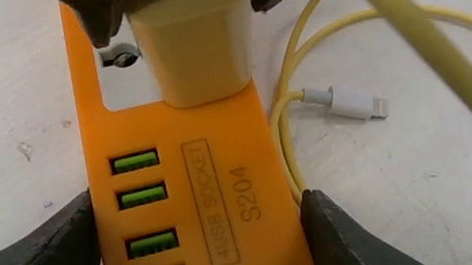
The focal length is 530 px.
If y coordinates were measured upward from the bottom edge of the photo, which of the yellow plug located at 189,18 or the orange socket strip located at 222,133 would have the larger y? the yellow plug
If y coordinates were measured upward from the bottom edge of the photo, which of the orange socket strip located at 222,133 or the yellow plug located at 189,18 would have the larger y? the yellow plug
